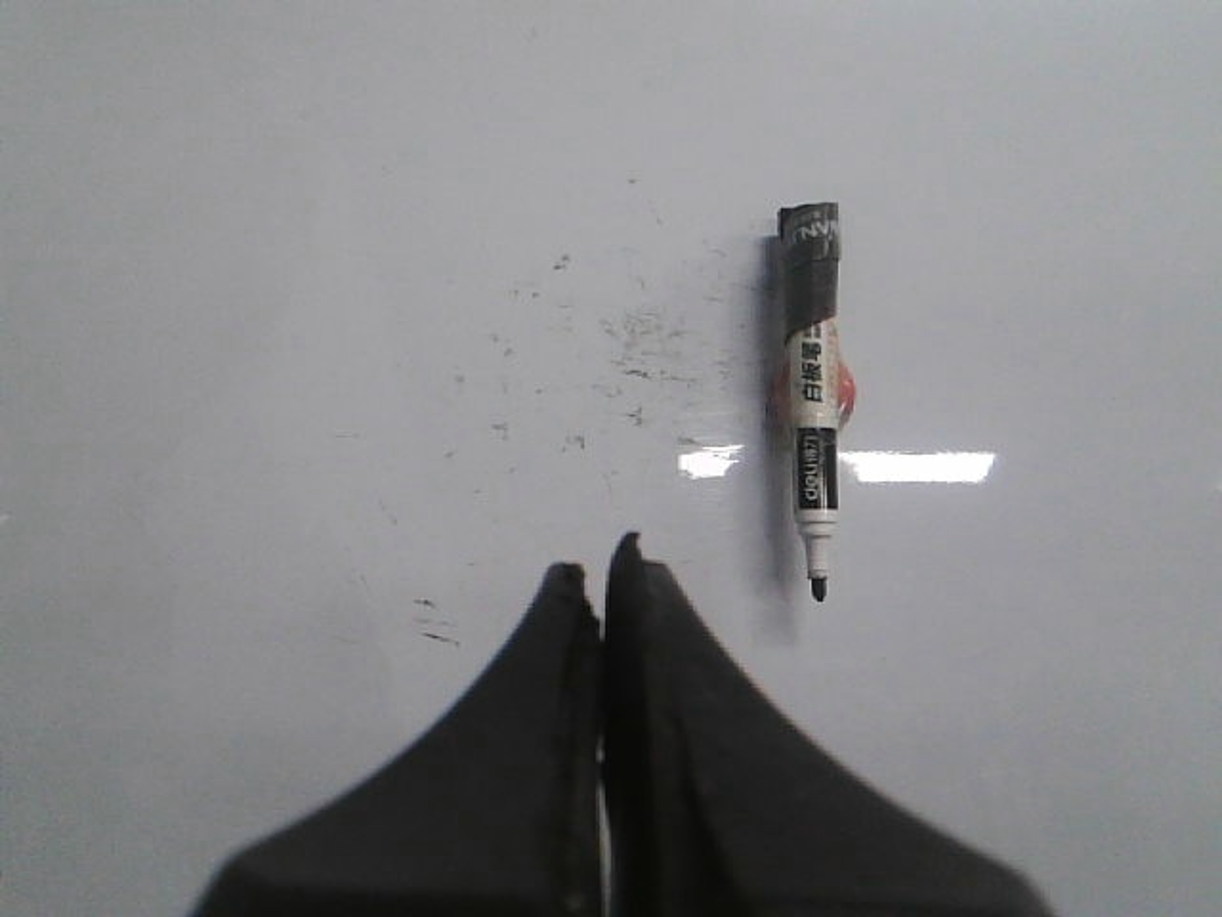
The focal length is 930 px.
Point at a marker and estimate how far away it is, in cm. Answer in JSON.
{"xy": [808, 228], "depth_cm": 32.8}
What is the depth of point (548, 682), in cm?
8.9
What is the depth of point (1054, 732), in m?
0.338
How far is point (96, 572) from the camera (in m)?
0.353
